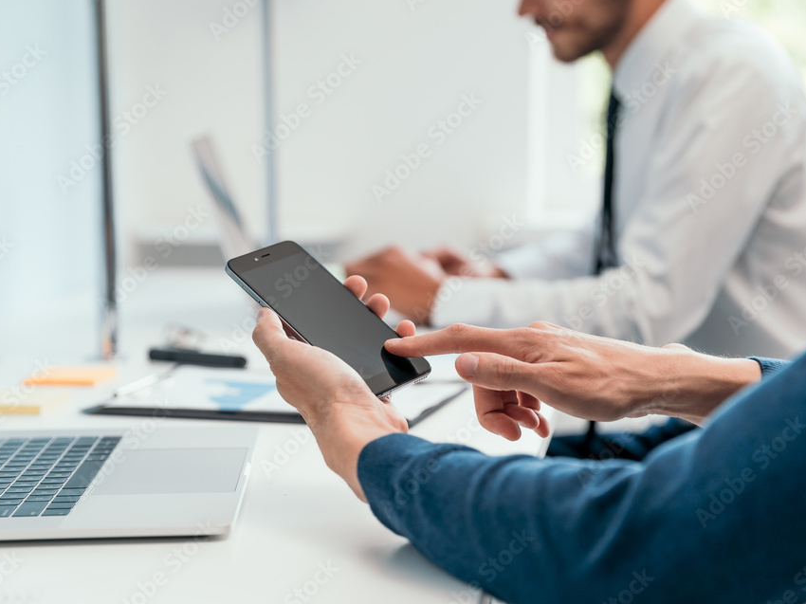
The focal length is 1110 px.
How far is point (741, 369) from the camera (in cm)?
72.8
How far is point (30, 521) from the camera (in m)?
0.62
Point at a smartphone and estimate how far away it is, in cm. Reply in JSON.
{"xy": [324, 313], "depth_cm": 76.4}
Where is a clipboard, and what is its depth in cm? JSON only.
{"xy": [246, 396], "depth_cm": 87.1}
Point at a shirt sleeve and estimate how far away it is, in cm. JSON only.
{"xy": [662, 219], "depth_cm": 112.5}
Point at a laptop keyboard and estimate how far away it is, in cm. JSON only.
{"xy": [27, 478], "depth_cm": 67.7}
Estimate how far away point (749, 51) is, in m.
1.14
